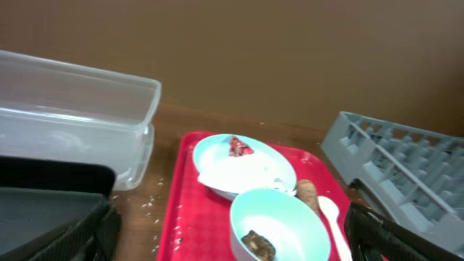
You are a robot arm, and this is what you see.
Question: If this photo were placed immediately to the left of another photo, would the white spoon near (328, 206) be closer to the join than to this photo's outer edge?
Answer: yes

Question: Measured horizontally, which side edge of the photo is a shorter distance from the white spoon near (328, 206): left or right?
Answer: right

